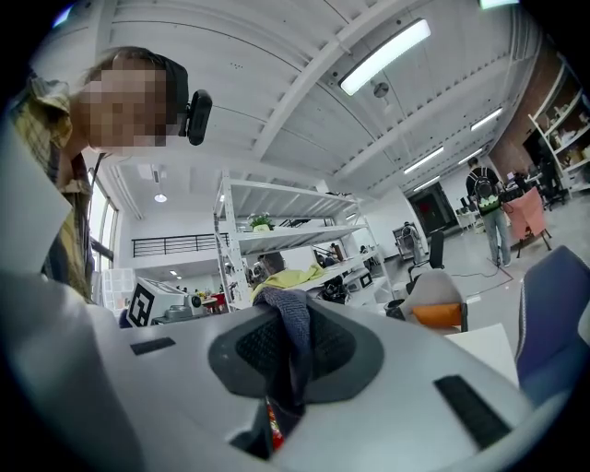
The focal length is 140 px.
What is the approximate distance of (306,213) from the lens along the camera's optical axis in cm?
204.6

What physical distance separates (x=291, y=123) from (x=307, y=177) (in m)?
1.03

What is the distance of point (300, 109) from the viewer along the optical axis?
57.73 inches

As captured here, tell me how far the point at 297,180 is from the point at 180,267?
7.17 metres

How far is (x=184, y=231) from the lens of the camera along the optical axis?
17.836ft

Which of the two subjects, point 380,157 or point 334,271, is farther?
point 380,157

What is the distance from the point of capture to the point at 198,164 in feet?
4.97

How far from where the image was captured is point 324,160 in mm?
2628

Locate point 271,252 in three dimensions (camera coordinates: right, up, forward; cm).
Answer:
(-32.9, -23.1, 160.4)

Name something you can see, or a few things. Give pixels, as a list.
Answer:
- cloth (293,331)

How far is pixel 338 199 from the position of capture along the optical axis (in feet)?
6.06

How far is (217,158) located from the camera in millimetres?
1552

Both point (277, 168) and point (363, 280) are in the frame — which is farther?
point (277, 168)

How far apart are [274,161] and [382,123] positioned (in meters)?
2.06

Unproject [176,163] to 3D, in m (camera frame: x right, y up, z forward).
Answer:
(-1.591, 0.892, 1.341)

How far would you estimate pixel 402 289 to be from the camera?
5.265 ft

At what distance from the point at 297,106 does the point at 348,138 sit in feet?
3.85

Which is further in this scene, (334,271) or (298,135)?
(298,135)
